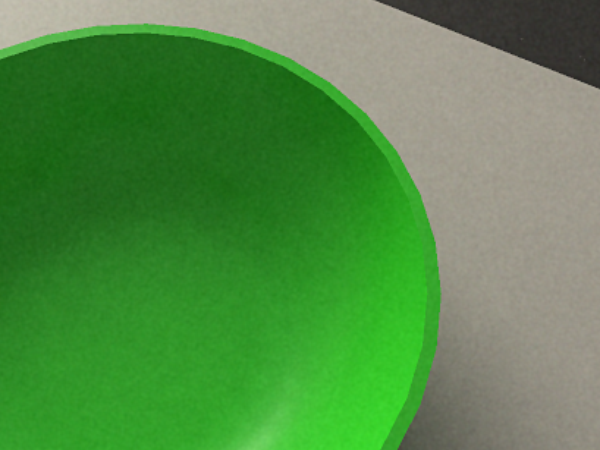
Prompt: From this vantage point, how far off is the bowl located at (104, 327), in cm? Leave out the unit.
Response: 25.3

Prompt: What's the camera's distance to point (398, 330), in cm? Leave out the unit.
Response: 22.8

Prompt: How far does the camera sit from point (28, 85), in cm? Leave out the unit.
Response: 26.3

